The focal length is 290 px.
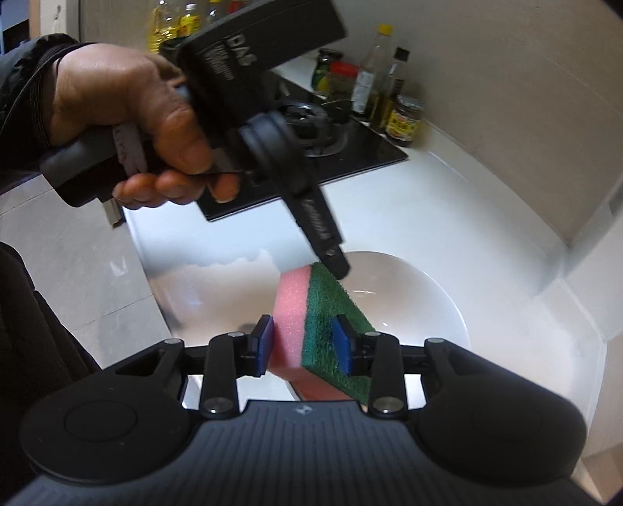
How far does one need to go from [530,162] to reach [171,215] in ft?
2.021

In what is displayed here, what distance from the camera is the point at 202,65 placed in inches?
4.57

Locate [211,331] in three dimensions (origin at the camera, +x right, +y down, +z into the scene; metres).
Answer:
(-0.101, 0.079, 0.282)

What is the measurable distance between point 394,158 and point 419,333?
16.66 inches

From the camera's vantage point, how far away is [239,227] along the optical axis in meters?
0.382

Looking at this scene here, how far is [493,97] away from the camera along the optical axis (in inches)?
16.04

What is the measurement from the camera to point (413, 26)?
1.489 ft

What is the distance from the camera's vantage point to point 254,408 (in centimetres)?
5.6

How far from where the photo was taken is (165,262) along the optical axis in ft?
1.054

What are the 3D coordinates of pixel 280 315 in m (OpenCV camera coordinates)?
(-0.013, 0.029, 0.133)

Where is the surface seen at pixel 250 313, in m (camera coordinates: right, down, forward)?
(-0.063, 0.063, 0.306)

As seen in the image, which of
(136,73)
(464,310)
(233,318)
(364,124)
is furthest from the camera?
(364,124)

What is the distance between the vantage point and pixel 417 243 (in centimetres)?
43.8

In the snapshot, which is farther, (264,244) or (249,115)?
(264,244)

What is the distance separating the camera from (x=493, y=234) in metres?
0.500

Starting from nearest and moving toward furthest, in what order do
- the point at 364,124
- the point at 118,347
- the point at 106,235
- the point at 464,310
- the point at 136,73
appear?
the point at 136,73 < the point at 464,310 < the point at 364,124 < the point at 118,347 < the point at 106,235

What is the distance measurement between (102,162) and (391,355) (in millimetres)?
174

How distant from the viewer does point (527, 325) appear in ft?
1.219

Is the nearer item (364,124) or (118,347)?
(364,124)

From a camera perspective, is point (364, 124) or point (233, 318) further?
point (364, 124)

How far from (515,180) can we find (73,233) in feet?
6.389

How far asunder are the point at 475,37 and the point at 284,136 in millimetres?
546

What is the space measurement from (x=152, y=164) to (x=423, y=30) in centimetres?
61.9
